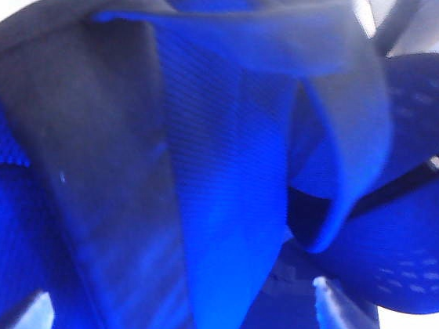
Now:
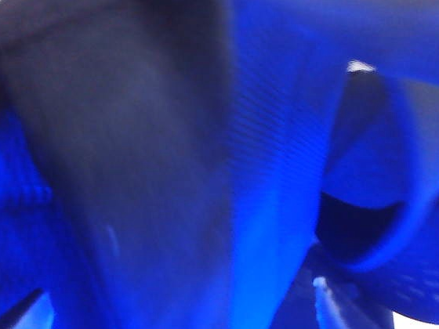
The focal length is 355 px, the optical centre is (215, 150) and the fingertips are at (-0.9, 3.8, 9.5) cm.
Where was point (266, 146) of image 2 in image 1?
[218, 139]
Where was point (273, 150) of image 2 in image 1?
[227, 144]
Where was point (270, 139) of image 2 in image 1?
[220, 133]
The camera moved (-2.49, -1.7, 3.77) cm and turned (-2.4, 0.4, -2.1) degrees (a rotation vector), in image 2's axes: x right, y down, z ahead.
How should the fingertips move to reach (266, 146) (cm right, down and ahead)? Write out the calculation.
Match in image 1: (218, 139)
Lens distortion: small
With the camera's turn undone = (218, 139) rotated by (2.4, -0.4, 2.1) degrees = (216, 124)
Disparity in x = 216 − 266 = -50 px
Pixels from centre = 216 − 215 = 1 px
Depth = (focal length × move right − pixels from centre × move ahead) ÷ disparity = (355 × (-2.49) − 1 × 3.77) ÷ (-50) = (-883.95 − 3.77) ÷ (-50) = -887.72 ÷ (-50) = 17.8 cm
Right of the camera = (x − centre x) × depth ÷ focal length = (266 − 215) × 17.8 ÷ 355 = 2.6 cm
Down from the camera = (y − centre y) × depth ÷ focal length = (146 − 150) × 17.8 ÷ 355 = -0.2 cm
Offset = (right, down, depth) − fingertips = (2.6, -0.2, 17.8) − (-0.9, 3.8, 9.5) = (3.5, -4.0, 8.3) cm
Between the fingers? no
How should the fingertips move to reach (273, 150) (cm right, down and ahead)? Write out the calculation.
Match in image 1: (227, 144)
Lens distortion: small
With the camera's turn undone = (227, 144) rotated by (2.4, -0.4, 2.1) degrees = (225, 130)
Disparity in x = 225 − 273 = -48 px
Pixels from centre = 225 − 215 = 10 px
Depth = (focal length × move right − pixels from centre × move ahead) ÷ disparity = (355 × (-2.49) − 10 × 3.77) ÷ (-48) = (-883.95 − 37.7) ÷ (-48) = -921.65 ÷ (-48) = 19.2 cm
Right of the camera = (x − centre x) × depth ÷ focal length = (273 − 215) × 19.2 ÷ 355 = 3.1 cm
Down from the camera = (y − centre y) × depth ÷ focal length = (150 − 150) × 19.2 ÷ 355 = 0.0 cm
Offset = (right, down, depth) − fingertips = (3.1, 0.0, 19.2) − (-0.9, 3.8, 9.5) = (4.0, -3.8, 9.7) cm
Between the fingers? no
